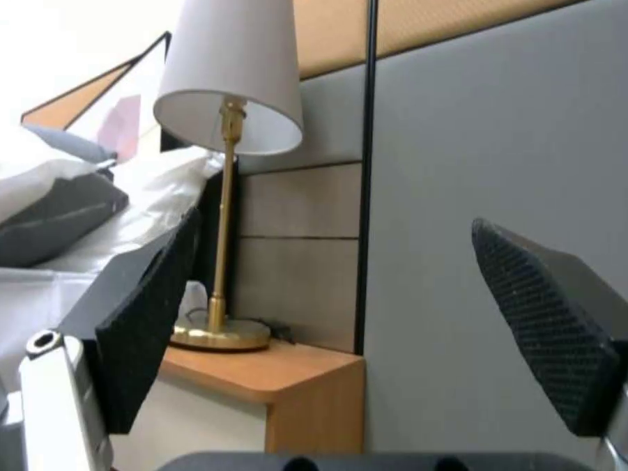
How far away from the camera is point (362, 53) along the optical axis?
0.695 meters

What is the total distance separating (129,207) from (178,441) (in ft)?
1.332

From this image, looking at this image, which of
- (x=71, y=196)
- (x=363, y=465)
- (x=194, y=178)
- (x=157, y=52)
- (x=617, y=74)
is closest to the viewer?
(x=363, y=465)

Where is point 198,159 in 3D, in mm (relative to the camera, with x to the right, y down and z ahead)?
(-268, -133, 789)

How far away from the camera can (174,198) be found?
0.745 m

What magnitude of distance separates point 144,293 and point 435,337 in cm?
54.7

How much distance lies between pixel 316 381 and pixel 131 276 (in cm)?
41.2

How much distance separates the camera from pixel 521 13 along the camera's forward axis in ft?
1.797

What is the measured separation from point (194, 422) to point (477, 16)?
0.657m

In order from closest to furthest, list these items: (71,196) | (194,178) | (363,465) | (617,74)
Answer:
(363,465)
(617,74)
(71,196)
(194,178)

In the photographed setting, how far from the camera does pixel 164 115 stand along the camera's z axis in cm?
62.4

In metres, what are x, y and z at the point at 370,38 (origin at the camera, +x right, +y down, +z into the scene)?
(0.114, -0.299, 0.688)

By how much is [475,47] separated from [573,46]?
0.138 metres

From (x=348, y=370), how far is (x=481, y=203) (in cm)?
29.9

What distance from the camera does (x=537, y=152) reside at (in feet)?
1.696

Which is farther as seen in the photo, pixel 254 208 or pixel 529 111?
pixel 254 208

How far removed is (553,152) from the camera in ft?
1.658

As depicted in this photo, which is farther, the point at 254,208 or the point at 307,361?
the point at 254,208

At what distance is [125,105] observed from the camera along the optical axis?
1.045 m

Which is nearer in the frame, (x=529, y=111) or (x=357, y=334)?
(x=529, y=111)

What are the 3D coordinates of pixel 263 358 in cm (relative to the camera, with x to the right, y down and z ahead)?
(-8.2, 14.8, 54.3)

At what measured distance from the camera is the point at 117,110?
1.073 metres

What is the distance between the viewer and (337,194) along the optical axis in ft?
2.272
